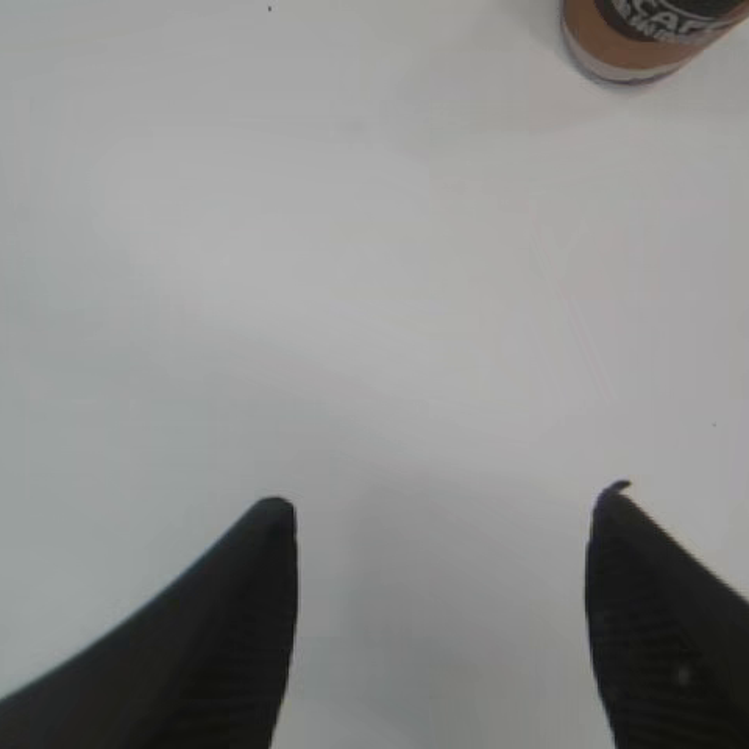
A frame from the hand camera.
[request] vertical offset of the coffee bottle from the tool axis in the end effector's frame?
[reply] From the hand camera's perspective, the coffee bottle is offset from the gripper centerline by 7.7 centimeters up.
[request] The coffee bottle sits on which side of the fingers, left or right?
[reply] With respect to the fingers, the coffee bottle is located on the right.
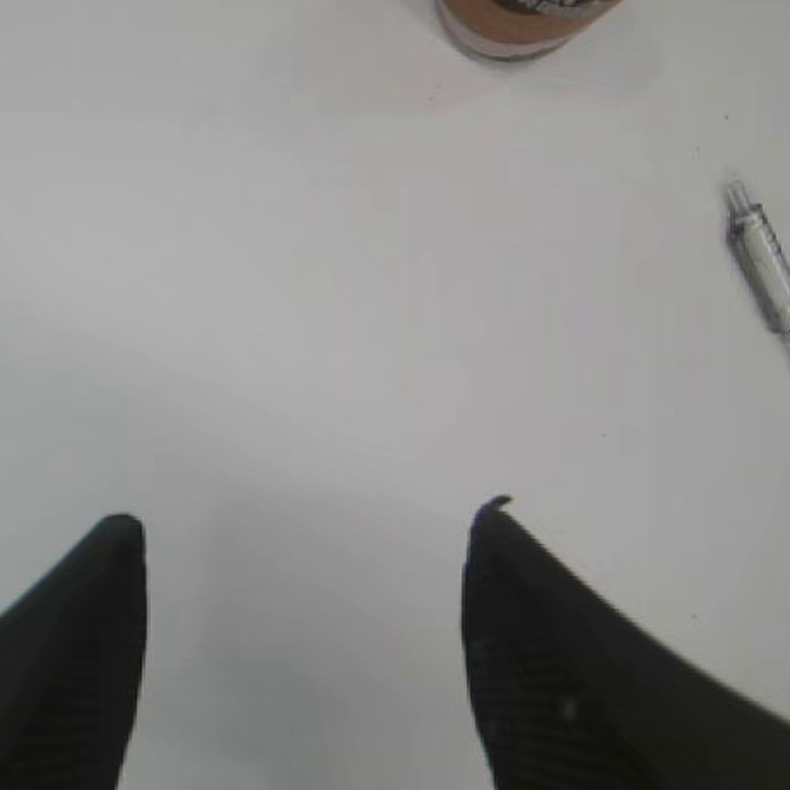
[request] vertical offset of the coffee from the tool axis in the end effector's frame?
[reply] From the hand camera's perspective, the coffee is offset from the gripper centerline by 7.7 centimeters up.
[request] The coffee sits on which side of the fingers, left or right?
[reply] With respect to the fingers, the coffee is located on the right.
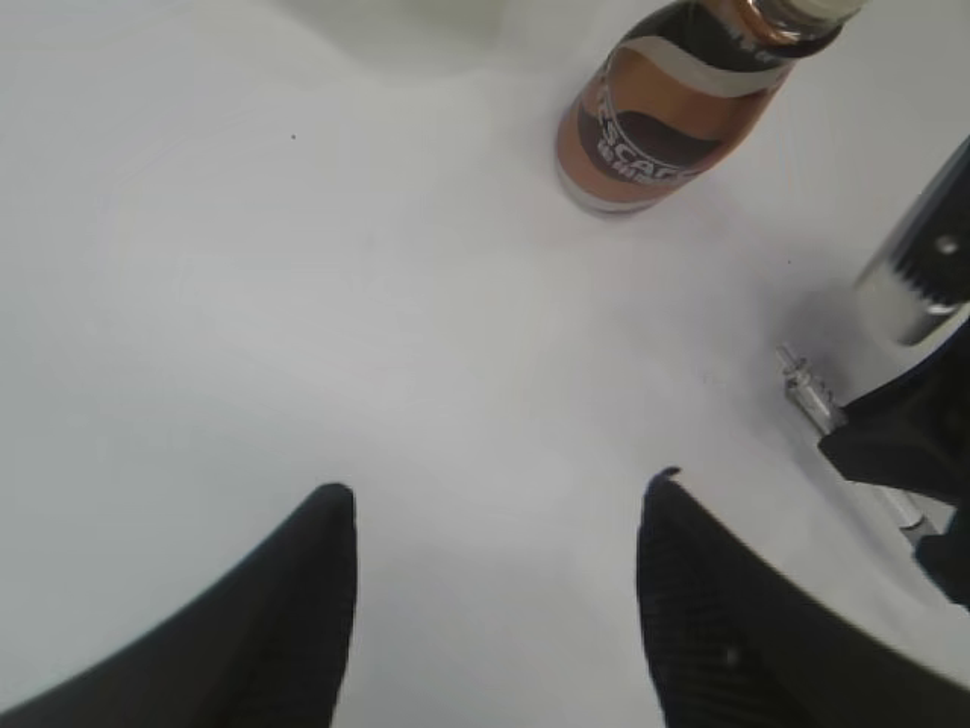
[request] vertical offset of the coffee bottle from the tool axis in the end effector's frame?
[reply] From the hand camera's perspective, the coffee bottle is offset from the gripper centerline by 5.9 centimeters up.
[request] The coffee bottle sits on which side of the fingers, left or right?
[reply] With respect to the fingers, the coffee bottle is located on the right.
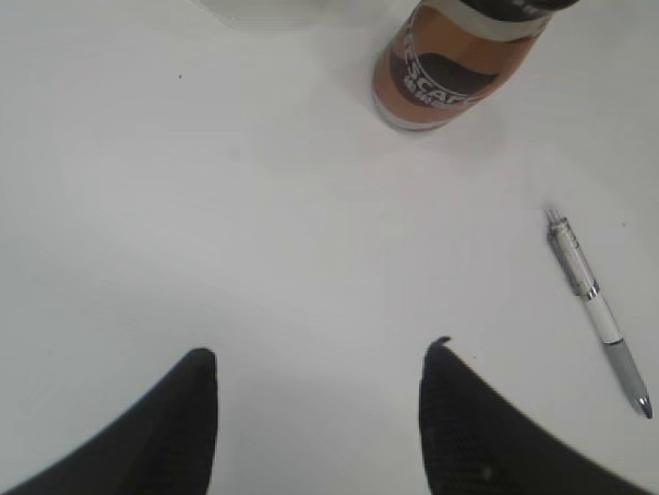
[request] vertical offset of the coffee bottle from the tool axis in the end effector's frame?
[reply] From the hand camera's perspective, the coffee bottle is offset from the gripper centerline by 6.7 centimeters up.
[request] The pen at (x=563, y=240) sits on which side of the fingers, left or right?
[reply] With respect to the fingers, the pen is located on the right.
